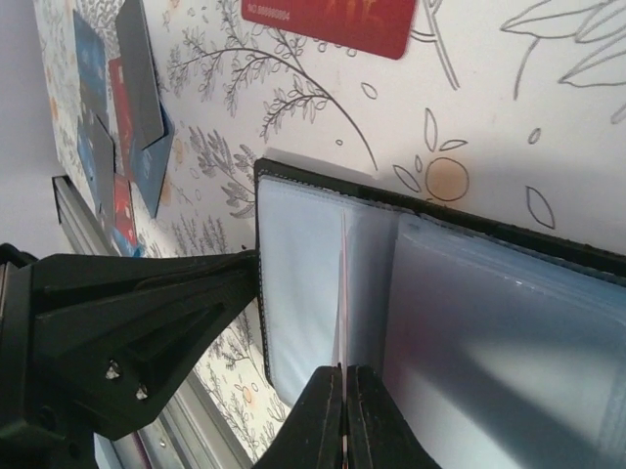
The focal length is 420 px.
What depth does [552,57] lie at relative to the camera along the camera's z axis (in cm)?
7.8

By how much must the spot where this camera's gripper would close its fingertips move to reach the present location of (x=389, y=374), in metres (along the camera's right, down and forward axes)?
(0.014, 0.006, 0.027)

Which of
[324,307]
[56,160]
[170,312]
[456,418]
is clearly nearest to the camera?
[456,418]

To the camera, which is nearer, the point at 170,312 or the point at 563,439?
the point at 563,439

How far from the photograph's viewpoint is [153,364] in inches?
7.28

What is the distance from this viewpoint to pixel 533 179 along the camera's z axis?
0.085 metres

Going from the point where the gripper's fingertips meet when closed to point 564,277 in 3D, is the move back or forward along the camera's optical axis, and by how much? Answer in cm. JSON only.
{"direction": "back", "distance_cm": 1.8}

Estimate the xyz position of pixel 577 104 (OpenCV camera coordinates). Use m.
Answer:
(0.050, -0.025, 0.076)

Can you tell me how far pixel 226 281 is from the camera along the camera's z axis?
0.176 meters

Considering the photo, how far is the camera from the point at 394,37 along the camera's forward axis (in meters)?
0.107

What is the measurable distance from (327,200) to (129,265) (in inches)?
3.70

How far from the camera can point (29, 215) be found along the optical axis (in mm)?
640

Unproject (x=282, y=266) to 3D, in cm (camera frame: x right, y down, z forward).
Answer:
(-1.1, 1.2, 15.7)

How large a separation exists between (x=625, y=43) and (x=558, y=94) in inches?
0.51

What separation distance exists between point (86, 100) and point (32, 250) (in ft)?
1.241

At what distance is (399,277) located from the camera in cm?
11.1

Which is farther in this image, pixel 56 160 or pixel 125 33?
pixel 56 160

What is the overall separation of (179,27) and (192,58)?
1.9cm

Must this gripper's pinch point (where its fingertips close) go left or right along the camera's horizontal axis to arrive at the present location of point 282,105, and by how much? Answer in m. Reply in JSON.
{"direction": "left", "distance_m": 0.020}

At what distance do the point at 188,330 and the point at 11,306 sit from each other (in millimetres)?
64

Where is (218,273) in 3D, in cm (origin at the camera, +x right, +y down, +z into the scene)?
(-3.9, 1.6, 17.9)

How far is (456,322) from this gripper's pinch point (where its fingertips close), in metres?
0.029

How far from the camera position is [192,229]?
246 millimetres

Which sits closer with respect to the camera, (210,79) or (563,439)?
(563,439)

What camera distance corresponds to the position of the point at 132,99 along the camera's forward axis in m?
0.282

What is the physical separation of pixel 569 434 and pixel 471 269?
0.038 metres

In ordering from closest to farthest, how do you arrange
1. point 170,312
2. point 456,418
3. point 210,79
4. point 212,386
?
point 456,418 < point 170,312 < point 210,79 < point 212,386
